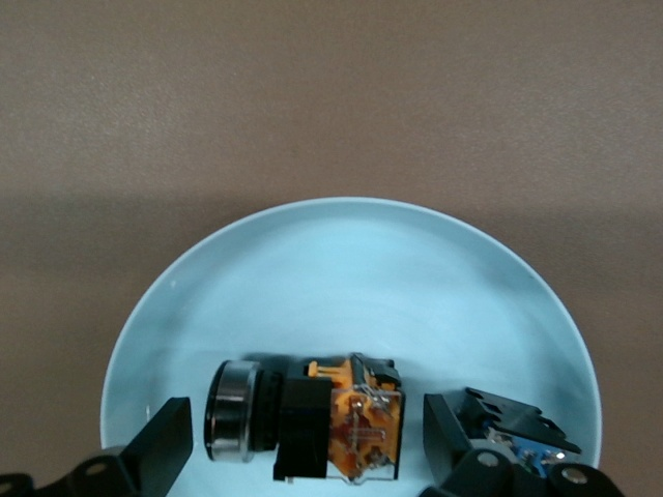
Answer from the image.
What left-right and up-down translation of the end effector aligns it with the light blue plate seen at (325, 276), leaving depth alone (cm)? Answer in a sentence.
The move is 0.7 cm right and 5.4 cm up.
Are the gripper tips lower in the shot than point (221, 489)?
No.
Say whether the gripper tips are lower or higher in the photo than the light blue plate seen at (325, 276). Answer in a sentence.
In the photo, the gripper tips appear lower than the light blue plate seen at (325, 276).
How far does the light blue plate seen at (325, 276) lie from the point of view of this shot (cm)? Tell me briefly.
15.5 cm or so.
